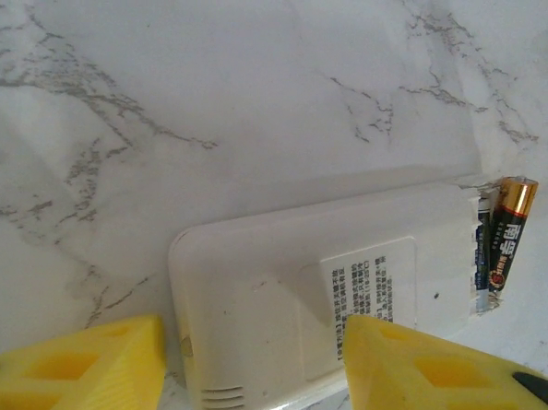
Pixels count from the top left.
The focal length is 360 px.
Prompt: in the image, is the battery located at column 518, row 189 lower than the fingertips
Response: no

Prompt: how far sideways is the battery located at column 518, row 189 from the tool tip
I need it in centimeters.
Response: right by 9.0

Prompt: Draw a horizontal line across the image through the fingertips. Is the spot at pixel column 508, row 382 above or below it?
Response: below

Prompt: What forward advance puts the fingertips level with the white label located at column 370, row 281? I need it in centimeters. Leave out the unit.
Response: 0.9

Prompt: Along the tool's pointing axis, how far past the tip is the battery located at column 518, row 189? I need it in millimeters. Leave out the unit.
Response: 45

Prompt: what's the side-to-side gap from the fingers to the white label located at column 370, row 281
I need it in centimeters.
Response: right by 3.1

